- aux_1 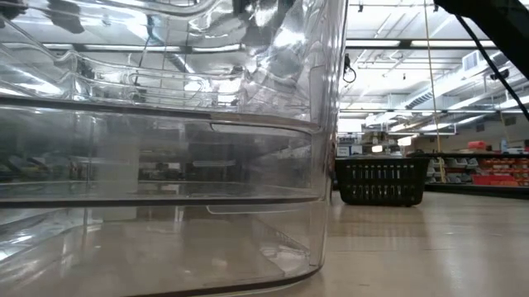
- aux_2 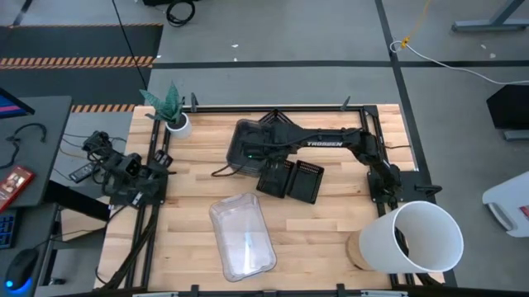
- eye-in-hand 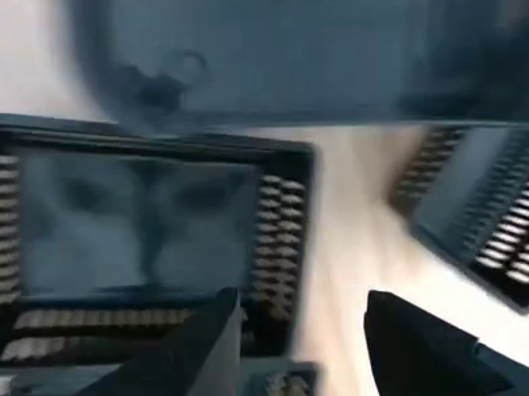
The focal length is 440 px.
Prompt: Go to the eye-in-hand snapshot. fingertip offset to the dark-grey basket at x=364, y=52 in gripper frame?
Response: 46 mm to the right, 62 mm up, 176 mm forward

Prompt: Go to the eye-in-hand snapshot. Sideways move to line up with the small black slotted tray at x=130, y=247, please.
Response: 86 mm to the left

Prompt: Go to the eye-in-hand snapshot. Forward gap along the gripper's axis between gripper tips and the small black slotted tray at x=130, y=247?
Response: 129 mm

